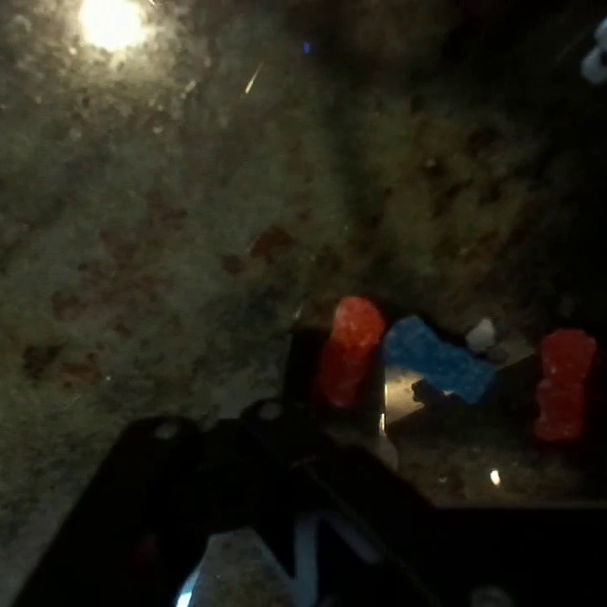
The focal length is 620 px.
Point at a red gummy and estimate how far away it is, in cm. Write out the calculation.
Position in the image: (350, 351)
Opposite edges: (325, 344), (374, 361)
Size in the image = √((374 − 325)² + (361 − 344)²) = 52 px
Physical size ≈ 1.3 cm
Depth = focal length × physical size ÷ size in the image = 620 × 1.3 ÷ 52 = 15.5 cm
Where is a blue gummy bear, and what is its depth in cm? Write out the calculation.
Position in the image: (443, 363)
Opposite edges: (386, 333), (489, 385)
Size in the image = √((489 − 386)² + (385 − 333)²) = 115 px
Physical size ≈ 3.1 cm
Depth = focal length × physical size ÷ size in the image = 620 × 3.1 ÷ 115 = 16.7 cm
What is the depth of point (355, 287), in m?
0.16
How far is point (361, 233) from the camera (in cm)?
15.2
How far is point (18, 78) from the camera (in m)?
0.14
